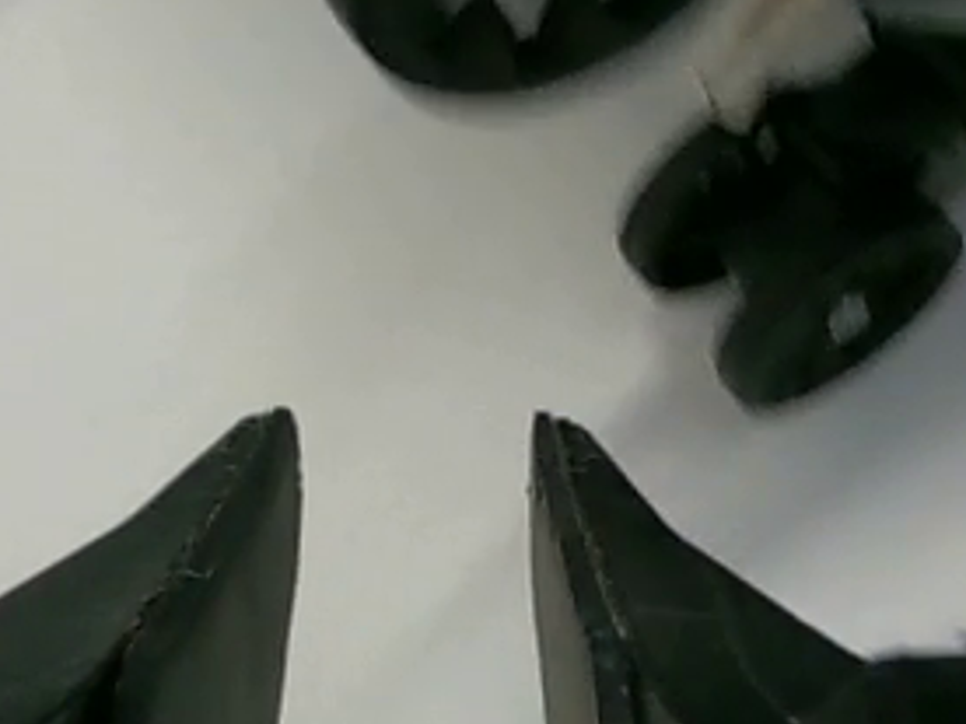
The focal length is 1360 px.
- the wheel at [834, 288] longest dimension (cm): 5.1
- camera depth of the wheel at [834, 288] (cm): 25.0
